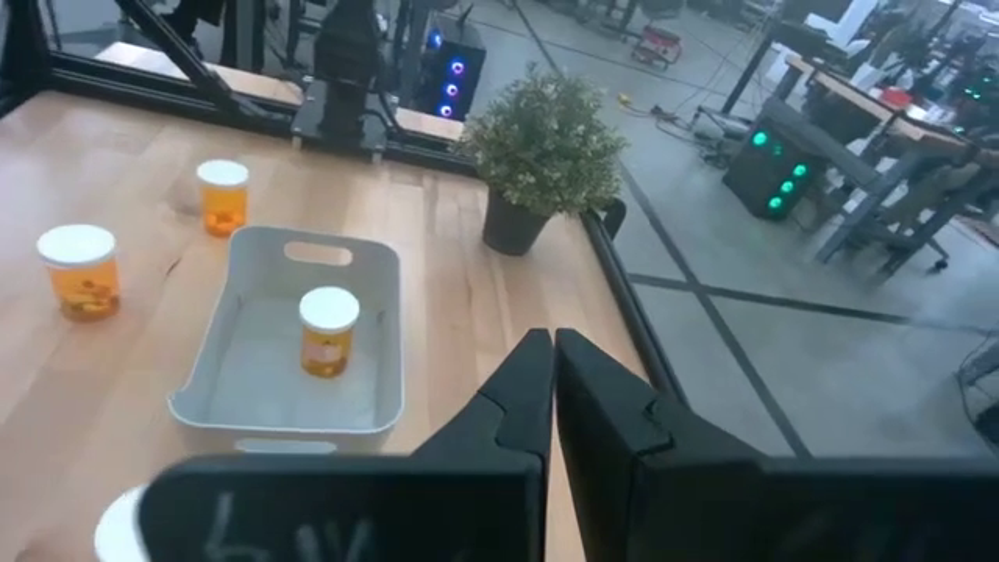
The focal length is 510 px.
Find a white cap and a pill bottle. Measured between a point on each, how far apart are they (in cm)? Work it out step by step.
White cap: pixel (328, 306), depth ≈ 39.6 cm
Pill bottle: pixel (74, 244), depth ≈ 36.8 cm
Difference across the image ≈ 18.5 cm
Depth difference = 39.6 − 36.8 = 2.8 cm
Distance = √(difference across the image² + depth difference²) = √(18.5² + 2.8²) = 18.7 cm
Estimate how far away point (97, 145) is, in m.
0.556
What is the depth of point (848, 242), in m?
3.217
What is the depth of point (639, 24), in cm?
470.3
